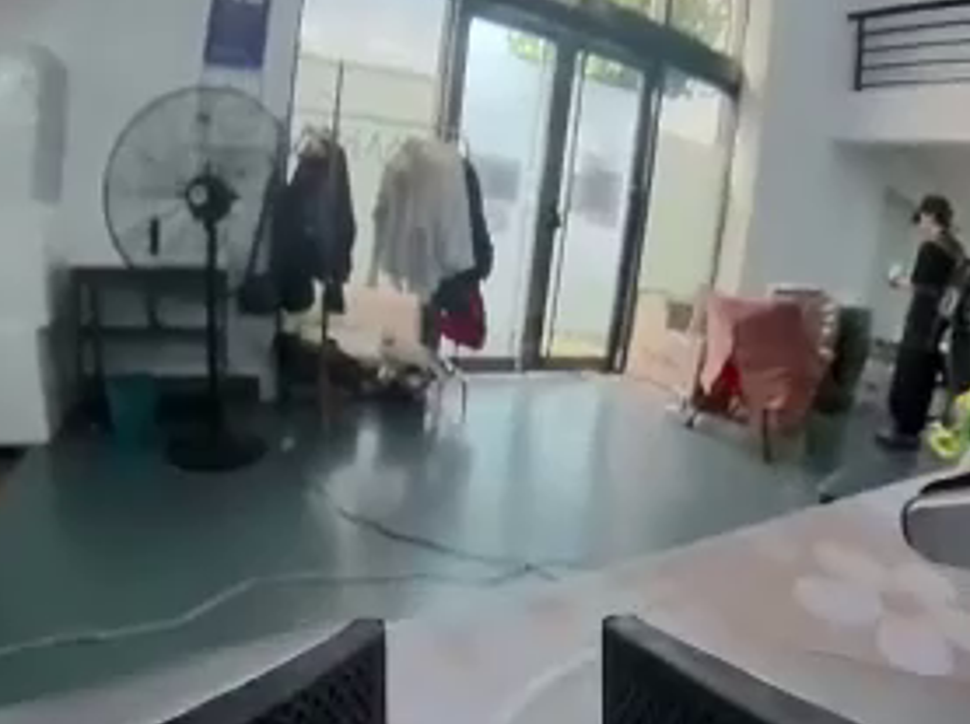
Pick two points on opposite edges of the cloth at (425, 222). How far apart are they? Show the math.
Actual size ≈ 83.0 cm
Edges: (425, 138), (425, 295)
Apparent size = 295 - 138 = 157 px
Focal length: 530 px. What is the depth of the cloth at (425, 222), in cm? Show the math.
Distance = focal length · actual size / apparent size = 530 · 83.0 / 157 = 280.2 cm
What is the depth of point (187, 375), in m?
2.349
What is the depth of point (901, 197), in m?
4.981
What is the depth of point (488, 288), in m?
3.497
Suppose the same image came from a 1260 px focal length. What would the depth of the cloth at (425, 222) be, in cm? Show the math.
Distance = focal length · actual size / apparent size = 1260 · 83.0 / 157 = 666.1 cm
